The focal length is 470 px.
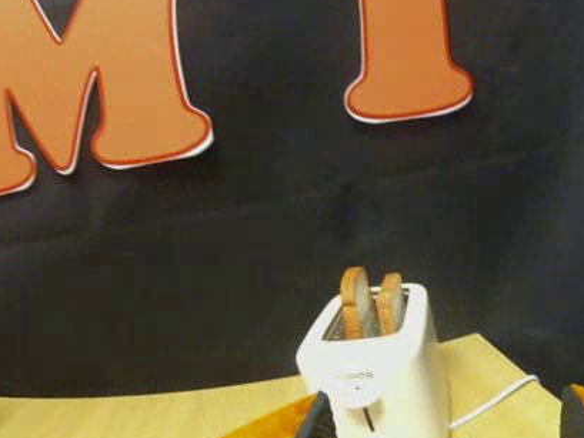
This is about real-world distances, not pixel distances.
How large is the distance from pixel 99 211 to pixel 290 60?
1.006 feet

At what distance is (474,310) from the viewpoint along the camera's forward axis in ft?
2.023

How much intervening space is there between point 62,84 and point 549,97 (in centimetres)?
61.6

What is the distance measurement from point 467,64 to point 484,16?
0.249ft

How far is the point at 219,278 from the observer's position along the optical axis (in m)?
0.573

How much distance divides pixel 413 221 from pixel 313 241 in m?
0.129

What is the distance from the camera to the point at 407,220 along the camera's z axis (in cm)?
55.8

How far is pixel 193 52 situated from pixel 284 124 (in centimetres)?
14.4

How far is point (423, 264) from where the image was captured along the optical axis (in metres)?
0.583

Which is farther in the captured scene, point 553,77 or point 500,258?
point 500,258

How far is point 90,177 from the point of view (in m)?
0.517

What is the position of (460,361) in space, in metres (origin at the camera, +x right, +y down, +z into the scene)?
(0.219, 0.228, 0.567)

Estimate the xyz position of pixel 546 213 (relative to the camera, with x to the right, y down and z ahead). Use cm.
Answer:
(34.0, -0.6, 54.4)

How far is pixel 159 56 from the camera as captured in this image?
47.4cm

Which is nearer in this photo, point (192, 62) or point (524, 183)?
point (192, 62)

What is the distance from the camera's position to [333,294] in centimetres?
59.0

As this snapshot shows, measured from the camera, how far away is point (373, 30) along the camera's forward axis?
47.0 centimetres

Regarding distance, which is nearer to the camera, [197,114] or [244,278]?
[197,114]

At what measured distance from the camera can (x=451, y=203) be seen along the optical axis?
1.809 ft

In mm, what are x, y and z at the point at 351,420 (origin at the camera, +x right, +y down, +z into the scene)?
(42, 207, 376)

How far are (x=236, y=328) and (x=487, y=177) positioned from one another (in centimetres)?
40.4
